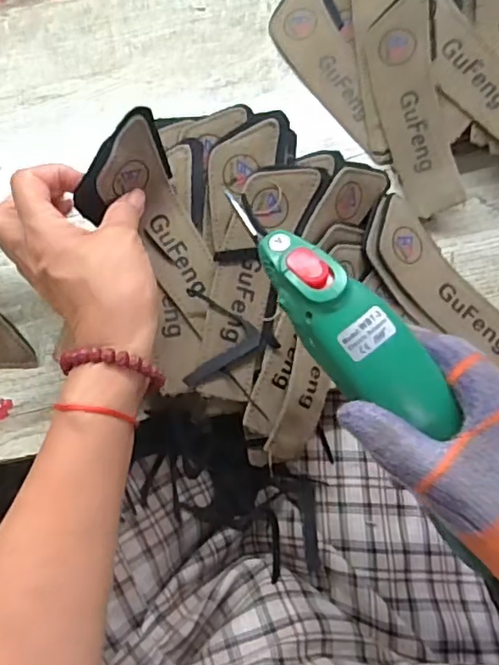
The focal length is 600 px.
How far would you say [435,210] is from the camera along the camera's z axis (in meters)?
0.433

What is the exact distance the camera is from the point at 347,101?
0.460 metres

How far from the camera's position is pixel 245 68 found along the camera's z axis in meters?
0.467

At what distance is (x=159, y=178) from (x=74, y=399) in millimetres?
155

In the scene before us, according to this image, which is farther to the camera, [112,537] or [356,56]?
[356,56]

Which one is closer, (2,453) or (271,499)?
(2,453)

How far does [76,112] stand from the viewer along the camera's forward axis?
445 millimetres

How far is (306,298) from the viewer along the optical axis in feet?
0.932

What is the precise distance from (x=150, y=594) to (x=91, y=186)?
261 millimetres

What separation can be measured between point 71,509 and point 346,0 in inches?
16.12

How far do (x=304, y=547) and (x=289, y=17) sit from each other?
399mm

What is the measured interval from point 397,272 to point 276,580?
21.9 centimetres

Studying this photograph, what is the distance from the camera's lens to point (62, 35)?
46.0 centimetres

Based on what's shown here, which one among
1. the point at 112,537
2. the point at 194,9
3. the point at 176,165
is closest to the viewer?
the point at 112,537

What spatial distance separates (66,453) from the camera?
294mm

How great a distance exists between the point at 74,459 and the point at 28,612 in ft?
0.229

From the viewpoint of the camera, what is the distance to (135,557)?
392 millimetres

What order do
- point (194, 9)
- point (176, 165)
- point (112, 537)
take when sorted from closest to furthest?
point (112, 537)
point (176, 165)
point (194, 9)

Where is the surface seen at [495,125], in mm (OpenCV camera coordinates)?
(164, -140, 418)

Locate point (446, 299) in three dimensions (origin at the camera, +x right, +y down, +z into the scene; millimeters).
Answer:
(133, -23, 425)

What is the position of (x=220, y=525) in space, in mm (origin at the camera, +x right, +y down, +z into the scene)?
(-22, 134, 426)

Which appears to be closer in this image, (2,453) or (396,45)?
(2,453)

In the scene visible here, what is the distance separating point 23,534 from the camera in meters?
0.280
